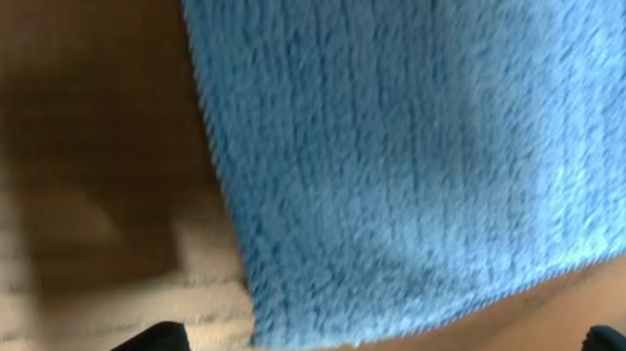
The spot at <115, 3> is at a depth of 4 in.
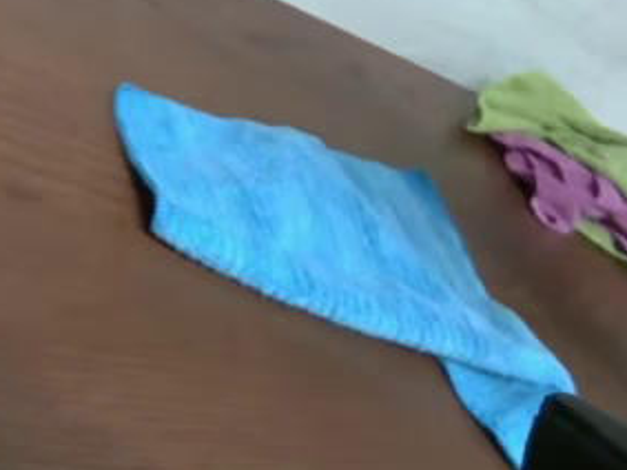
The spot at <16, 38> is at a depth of 15 in.
